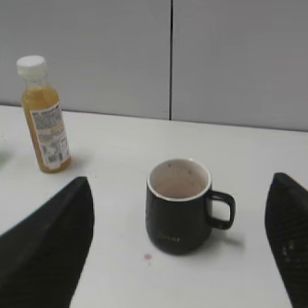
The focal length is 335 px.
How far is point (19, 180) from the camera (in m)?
0.53
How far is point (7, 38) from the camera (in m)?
0.63
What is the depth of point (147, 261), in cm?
41.7
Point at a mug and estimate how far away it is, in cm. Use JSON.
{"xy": [178, 215], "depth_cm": 38.7}
